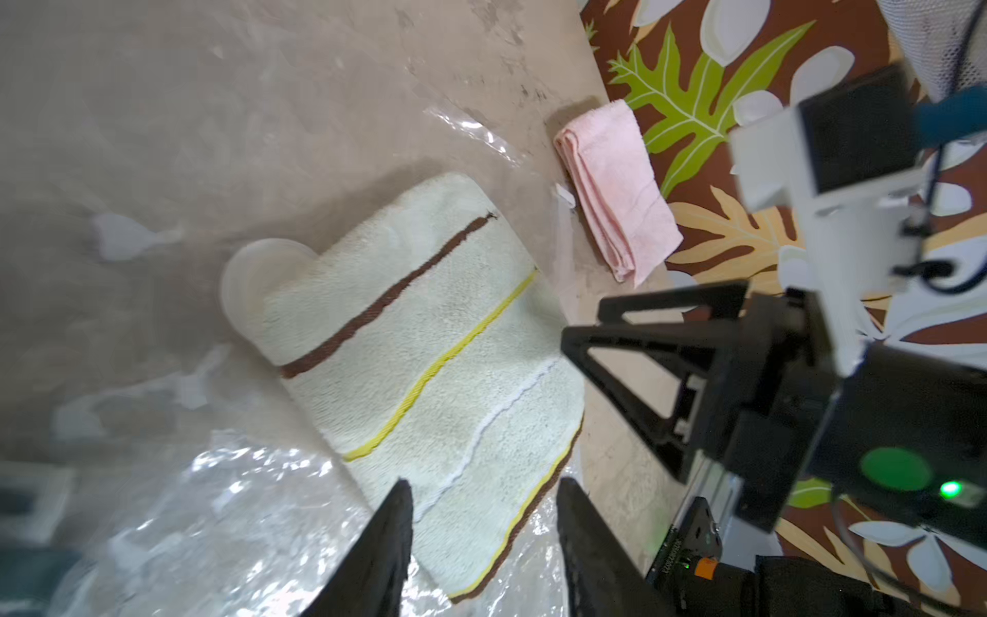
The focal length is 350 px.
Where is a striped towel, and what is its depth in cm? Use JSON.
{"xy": [409, 337], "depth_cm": 18.6}
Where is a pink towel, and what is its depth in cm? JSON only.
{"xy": [598, 144], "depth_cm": 38.9}
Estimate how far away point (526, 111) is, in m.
0.371
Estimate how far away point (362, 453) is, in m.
0.163
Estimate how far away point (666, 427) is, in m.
0.151
